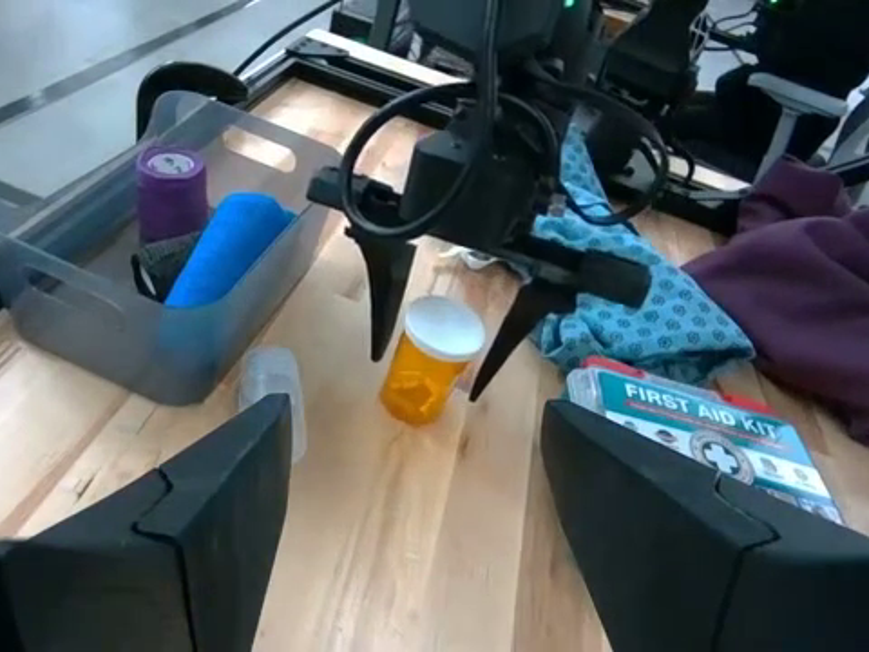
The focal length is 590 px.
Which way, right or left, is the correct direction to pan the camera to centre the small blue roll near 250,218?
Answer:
left
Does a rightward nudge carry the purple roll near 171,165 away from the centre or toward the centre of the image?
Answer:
toward the centre
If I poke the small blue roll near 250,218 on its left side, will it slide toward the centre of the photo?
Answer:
yes
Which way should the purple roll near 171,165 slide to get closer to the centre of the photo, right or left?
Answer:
right
